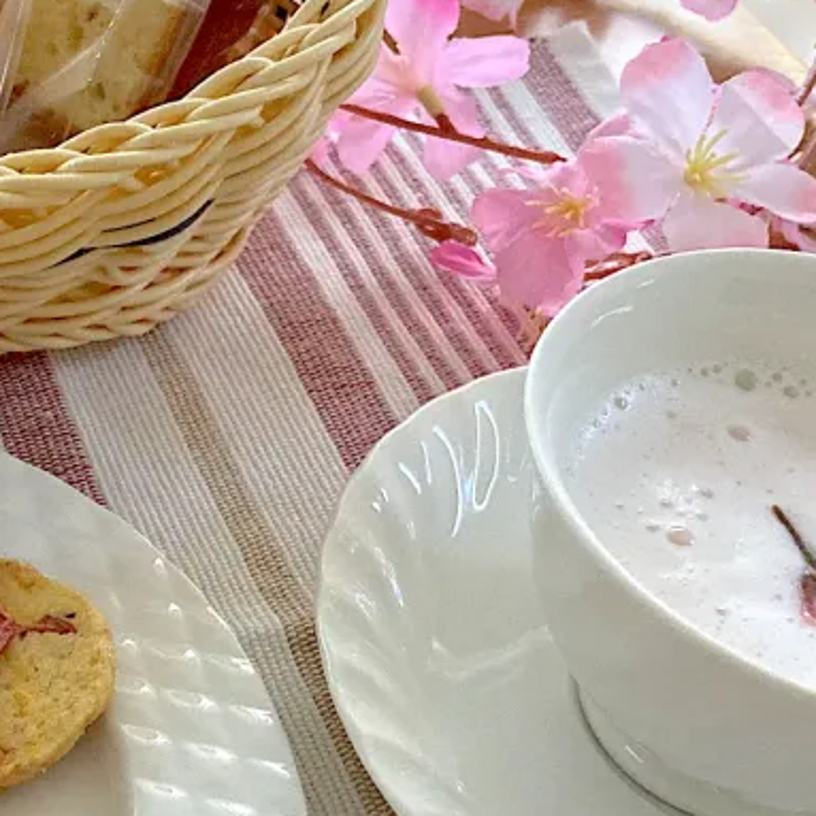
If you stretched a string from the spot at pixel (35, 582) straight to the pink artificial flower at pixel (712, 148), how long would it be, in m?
My estimate is 0.131 metres.

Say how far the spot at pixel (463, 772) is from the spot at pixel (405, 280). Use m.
Looks like 0.129 metres.

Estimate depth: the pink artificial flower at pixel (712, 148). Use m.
Estimated at 0.359 metres.

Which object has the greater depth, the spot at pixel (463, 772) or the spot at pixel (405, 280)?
Farther: the spot at pixel (405, 280)

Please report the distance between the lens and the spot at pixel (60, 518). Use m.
Looks like 0.340 metres.

